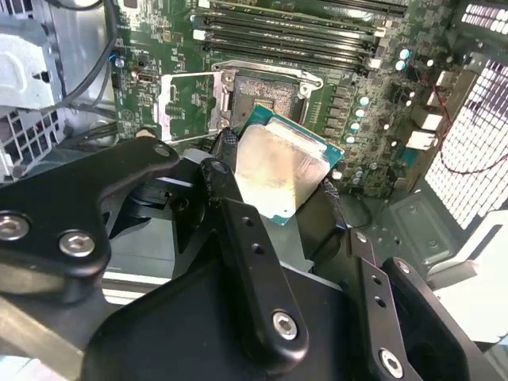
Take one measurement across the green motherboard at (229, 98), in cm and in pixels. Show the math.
Real size: about 29.2 cm
Opposite edges: (115, 98), (426, 98)
Apparent size = 426 - 115 = 311 px
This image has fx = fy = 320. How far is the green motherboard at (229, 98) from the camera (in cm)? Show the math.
Depth = focal length * real size / apparent size = 320 * 29.2 / 311 = 30.0 cm
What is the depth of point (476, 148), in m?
0.241
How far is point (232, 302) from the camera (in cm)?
6.9
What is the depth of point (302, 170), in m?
0.142
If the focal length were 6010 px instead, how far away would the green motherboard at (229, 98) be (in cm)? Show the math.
Depth = focal length * real size / apparent size = 6010 * 29.2 / 311 = 564.3 cm
